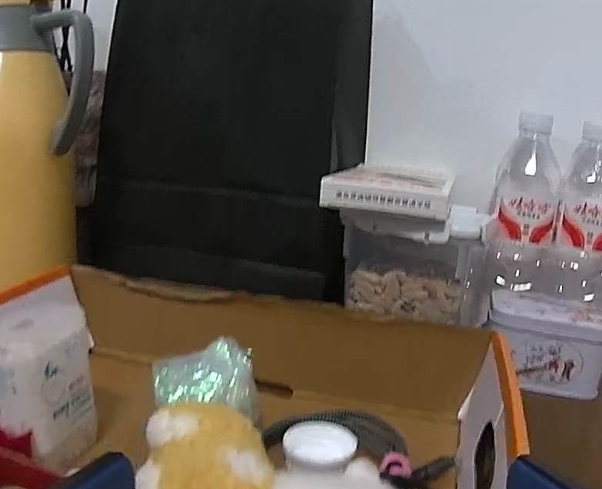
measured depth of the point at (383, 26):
0.558 meters
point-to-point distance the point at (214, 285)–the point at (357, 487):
0.339 meters
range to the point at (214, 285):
0.535 meters
